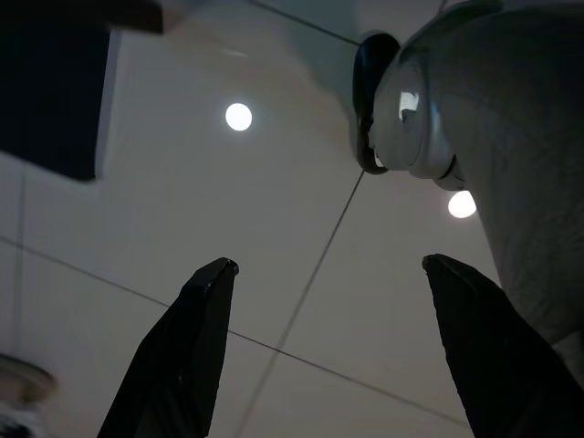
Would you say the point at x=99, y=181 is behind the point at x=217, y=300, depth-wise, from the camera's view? yes
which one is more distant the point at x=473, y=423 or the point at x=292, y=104 the point at x=292, y=104
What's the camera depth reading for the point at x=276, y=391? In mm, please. 760 mm
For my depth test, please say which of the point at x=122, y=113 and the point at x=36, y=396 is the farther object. the point at x=36, y=396
